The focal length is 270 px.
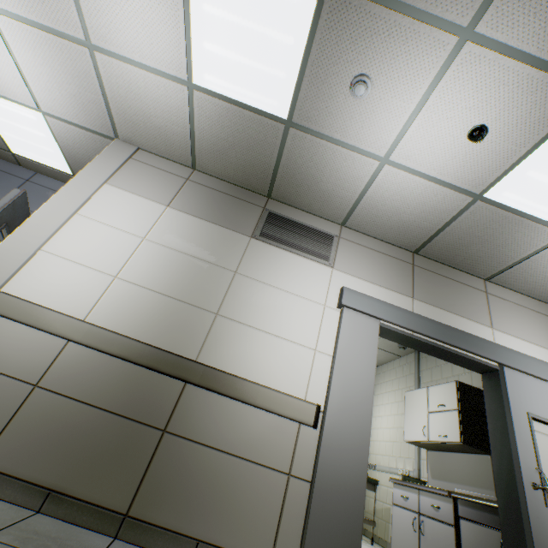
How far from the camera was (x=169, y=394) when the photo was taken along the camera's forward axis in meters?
2.18

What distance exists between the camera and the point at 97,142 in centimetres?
355

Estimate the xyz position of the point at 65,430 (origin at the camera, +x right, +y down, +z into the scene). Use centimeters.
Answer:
(-147, 110, 194)

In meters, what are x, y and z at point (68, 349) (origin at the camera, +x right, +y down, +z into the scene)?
(-1.64, 0.60, 2.19)

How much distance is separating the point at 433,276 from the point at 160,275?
3.19 meters

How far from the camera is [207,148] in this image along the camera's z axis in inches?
124

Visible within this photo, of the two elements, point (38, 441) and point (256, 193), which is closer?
point (38, 441)

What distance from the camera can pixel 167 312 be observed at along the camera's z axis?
2.50m

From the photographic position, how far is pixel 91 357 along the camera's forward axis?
2193 mm

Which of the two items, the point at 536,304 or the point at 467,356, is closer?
the point at 467,356

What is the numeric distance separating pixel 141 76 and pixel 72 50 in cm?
71

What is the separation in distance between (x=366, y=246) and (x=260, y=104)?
1.98m

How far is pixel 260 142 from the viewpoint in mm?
2891

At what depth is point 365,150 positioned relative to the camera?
264 cm

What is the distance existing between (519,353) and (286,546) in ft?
9.81

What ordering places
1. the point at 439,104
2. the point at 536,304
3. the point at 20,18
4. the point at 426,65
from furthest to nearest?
1. the point at 536,304
2. the point at 20,18
3. the point at 439,104
4. the point at 426,65

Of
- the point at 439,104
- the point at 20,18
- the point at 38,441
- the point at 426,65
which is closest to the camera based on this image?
the point at 38,441

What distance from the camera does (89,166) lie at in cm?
311

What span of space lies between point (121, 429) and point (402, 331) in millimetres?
2671

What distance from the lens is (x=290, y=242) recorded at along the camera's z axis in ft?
10.5

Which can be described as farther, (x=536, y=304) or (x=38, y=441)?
(x=536, y=304)

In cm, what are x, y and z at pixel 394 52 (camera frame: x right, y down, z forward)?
(88, -162, 201)

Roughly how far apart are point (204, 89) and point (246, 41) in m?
0.62
